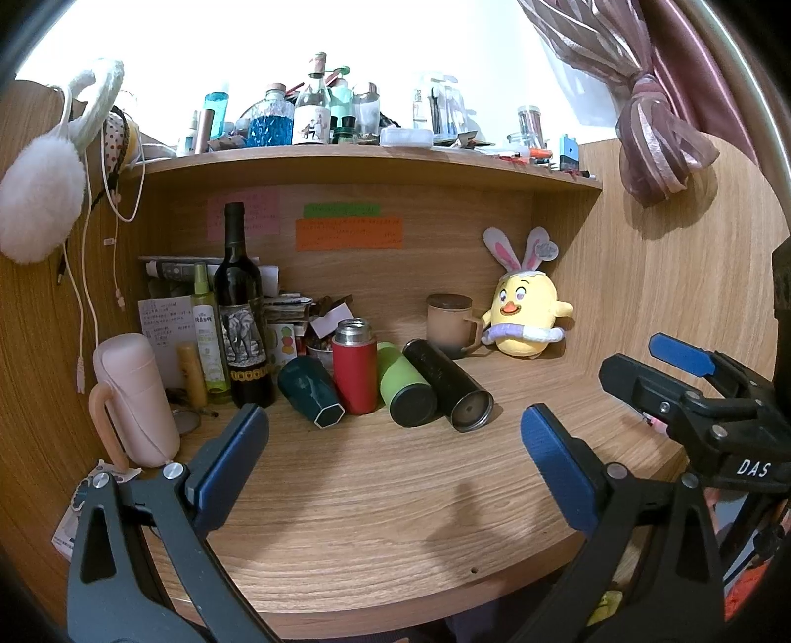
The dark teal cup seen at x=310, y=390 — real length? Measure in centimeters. approx. 10.6 centimeters
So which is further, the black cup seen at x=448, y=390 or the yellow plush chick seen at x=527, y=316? the yellow plush chick
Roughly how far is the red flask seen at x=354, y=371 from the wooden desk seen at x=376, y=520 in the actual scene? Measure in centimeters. approx. 19.7 centimeters
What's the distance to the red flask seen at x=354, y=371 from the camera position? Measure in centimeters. approx. 39.2 centimeters
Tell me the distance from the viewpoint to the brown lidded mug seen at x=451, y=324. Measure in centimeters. approx. 56.8 centimeters
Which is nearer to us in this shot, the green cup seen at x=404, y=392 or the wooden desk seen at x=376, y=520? the wooden desk
